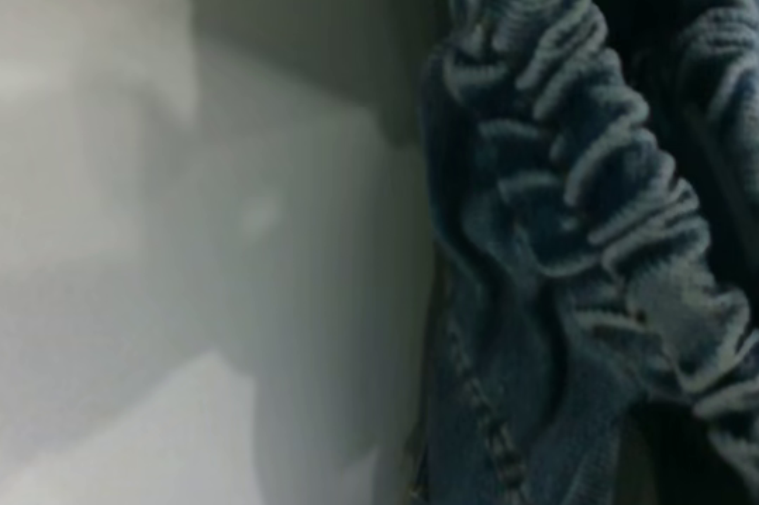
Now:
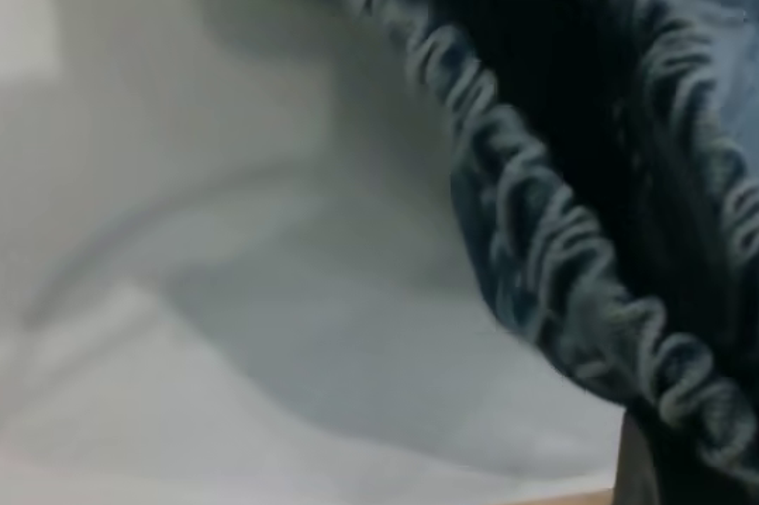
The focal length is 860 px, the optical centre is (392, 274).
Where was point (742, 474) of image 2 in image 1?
on the gripper
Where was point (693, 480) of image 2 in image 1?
on the gripper
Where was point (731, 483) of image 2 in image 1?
on the gripper
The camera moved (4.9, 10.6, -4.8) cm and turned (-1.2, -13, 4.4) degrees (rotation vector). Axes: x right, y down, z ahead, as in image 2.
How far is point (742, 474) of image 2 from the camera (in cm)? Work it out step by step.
Match in image 1: it moves with the camera, so can't triangulate
Estimated depth ≈ 10.8 cm
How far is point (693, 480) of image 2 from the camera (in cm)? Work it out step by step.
Match in image 1: it moves with the camera, so can't triangulate
Estimated depth ≈ 10.4 cm
